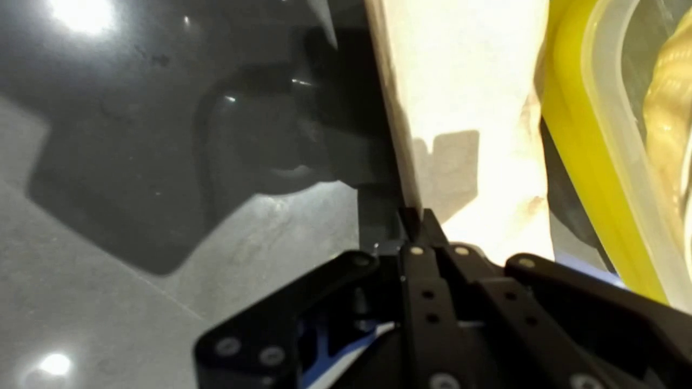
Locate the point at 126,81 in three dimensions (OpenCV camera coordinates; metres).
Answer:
(-0.099, -0.051, 0.177)

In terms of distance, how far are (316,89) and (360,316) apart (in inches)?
4.69

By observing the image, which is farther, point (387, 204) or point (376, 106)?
point (387, 204)

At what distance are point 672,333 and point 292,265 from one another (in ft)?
0.569

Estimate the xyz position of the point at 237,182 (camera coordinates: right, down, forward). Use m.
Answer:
(-0.057, -0.007, 0.204)

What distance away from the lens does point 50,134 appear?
17.7cm

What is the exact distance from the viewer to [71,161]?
0.183 m

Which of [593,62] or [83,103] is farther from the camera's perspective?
[83,103]

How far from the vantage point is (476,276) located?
11.2 cm

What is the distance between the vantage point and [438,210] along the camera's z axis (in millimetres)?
183

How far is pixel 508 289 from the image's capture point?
10.0cm

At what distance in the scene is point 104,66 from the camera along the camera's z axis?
0.173 meters

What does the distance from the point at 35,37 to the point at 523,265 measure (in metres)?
0.206

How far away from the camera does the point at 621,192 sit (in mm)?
191

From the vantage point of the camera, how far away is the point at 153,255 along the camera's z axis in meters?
0.207

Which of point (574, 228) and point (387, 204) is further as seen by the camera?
point (574, 228)

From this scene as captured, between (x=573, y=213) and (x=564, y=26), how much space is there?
0.461 ft

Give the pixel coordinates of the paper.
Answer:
[486, 81]
